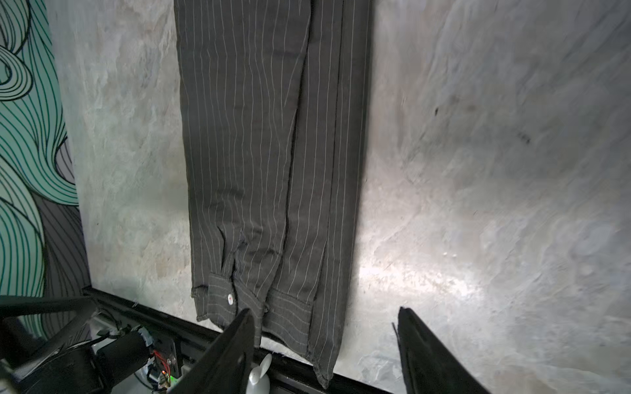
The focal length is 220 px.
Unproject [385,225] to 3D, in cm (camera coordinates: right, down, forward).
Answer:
(5.7, 2.7, 20.2)

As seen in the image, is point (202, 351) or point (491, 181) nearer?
point (202, 351)

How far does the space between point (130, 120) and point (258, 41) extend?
298 millimetres

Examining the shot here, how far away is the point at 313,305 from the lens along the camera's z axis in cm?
23.0

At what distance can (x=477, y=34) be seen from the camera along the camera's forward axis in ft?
0.517

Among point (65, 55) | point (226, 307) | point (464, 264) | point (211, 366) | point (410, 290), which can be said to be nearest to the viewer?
point (211, 366)

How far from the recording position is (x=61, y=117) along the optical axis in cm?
53.9

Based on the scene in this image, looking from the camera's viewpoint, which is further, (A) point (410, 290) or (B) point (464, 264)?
(A) point (410, 290)

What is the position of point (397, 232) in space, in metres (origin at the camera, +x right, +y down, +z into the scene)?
(0.066, 0.032, 0.198)

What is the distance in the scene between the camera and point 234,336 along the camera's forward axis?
0.074m

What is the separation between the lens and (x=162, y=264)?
38.4 centimetres

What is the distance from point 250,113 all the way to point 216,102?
0.169 feet

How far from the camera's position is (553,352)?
158mm

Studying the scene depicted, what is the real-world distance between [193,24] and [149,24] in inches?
4.19

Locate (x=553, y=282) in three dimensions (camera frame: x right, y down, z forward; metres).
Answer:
(0.160, 0.058, 0.154)

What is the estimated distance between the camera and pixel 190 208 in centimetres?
31.2

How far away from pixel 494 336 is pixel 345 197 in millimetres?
156

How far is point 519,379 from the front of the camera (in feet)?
0.555

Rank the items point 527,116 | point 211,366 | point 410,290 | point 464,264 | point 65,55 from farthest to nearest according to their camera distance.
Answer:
1. point 65,55
2. point 410,290
3. point 464,264
4. point 527,116
5. point 211,366

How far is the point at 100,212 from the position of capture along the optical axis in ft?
1.553

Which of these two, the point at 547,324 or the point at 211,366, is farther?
the point at 547,324

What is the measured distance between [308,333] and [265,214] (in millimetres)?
129

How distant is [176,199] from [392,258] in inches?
12.99
